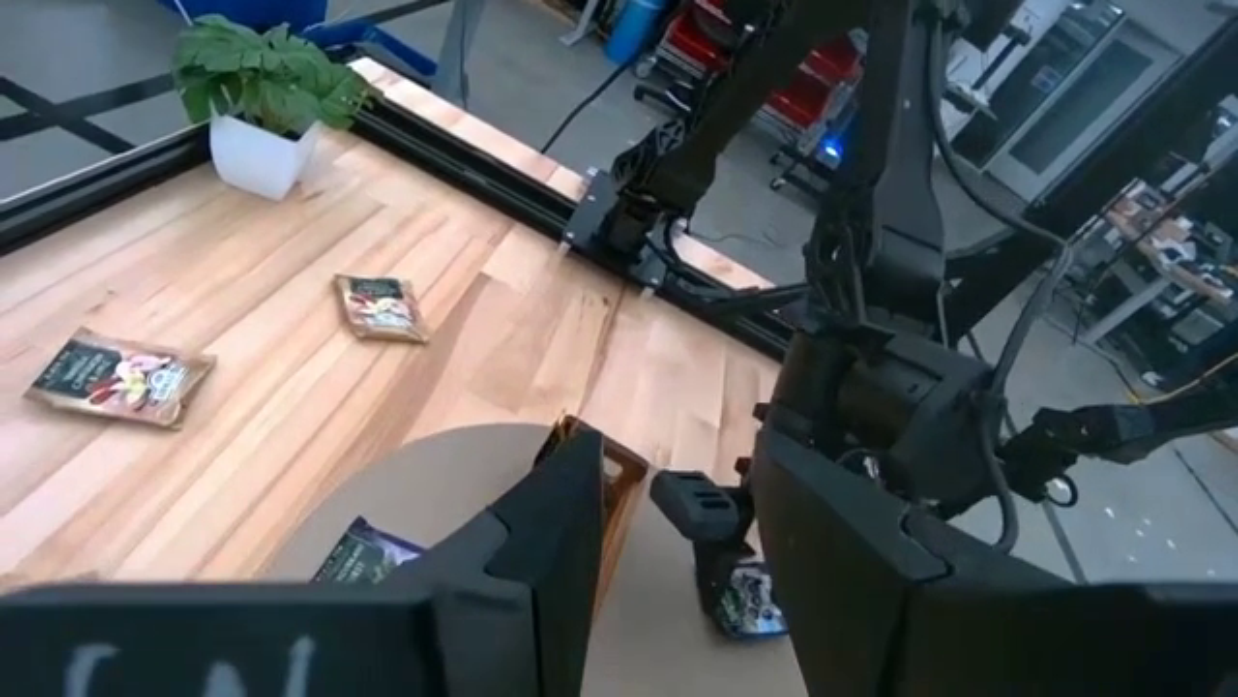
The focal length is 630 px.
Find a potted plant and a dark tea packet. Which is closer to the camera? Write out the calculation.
Potted plant: pixel (260, 80), depth ≈ 47.1 cm
Dark tea packet: pixel (368, 554), depth ≈ 37.1 cm
Compare the depths: 37.1 < 47.1
Closer: dark tea packet
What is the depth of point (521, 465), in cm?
47.3
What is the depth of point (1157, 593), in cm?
3.5
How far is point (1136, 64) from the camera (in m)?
4.29
